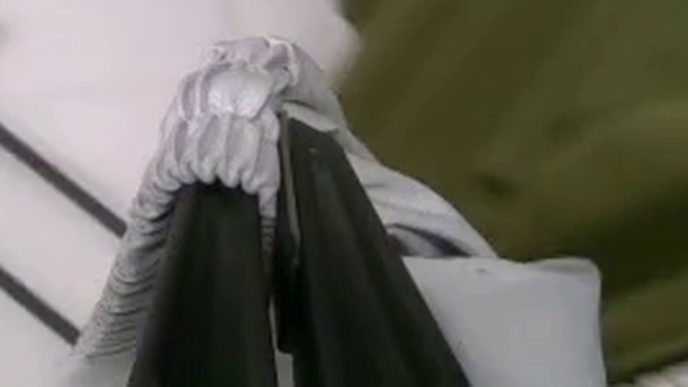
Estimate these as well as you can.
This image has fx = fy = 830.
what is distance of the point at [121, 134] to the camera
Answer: It's about 105.0 centimeters away.
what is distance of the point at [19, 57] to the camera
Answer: It's about 103.6 centimeters away.
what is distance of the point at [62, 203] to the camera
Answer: It's about 97.0 centimeters away.
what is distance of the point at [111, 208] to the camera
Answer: It's about 100.0 centimeters away.
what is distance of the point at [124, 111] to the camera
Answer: It's about 106.8 centimeters away.
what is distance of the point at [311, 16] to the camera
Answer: It's about 128.6 centimeters away.
